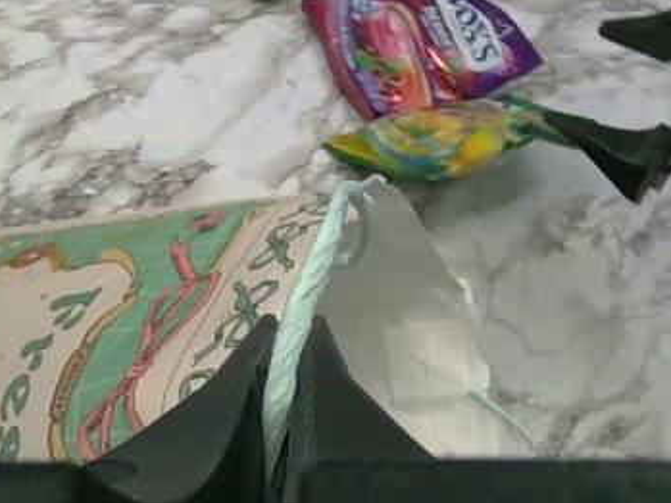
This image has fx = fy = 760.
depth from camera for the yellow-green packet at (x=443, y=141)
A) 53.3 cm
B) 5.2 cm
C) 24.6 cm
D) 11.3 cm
A)
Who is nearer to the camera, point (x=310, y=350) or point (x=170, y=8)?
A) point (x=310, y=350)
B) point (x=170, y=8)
A)
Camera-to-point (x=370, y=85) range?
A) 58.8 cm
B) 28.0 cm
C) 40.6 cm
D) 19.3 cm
A)
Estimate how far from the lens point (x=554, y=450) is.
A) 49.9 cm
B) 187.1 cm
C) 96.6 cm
A)
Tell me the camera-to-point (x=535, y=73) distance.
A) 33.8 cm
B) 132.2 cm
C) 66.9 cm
C)
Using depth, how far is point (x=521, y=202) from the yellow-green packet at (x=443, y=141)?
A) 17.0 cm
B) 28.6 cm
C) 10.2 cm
C)
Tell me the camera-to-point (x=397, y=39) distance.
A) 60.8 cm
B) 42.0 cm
A)
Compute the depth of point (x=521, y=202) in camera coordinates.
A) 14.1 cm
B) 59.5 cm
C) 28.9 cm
B)
